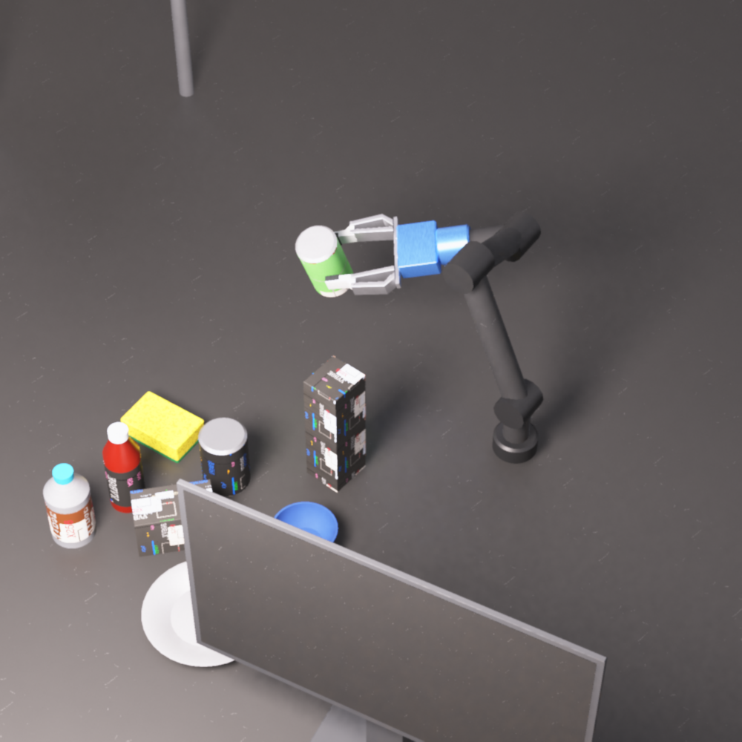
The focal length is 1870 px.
How far from the camera would you say the bottle @ [70, 507] is?
A: 1.7 m B: 2.8 m C: 7.5 m D: 4.6 m
B
Of the two, the surface at [540, 167] and the sponge @ [163, 427], which one is farther back?
A: the surface at [540, 167] B: the sponge @ [163, 427]
A
At what distance from the camera does the can @ [322, 257] appear?
A: 0.7 m B: 1.5 m C: 5.7 m D: 2.9 m
D
What's the depth to the surface at [691, 456]?
A: 8.3 m B: 5.0 m C: 3.0 m
C
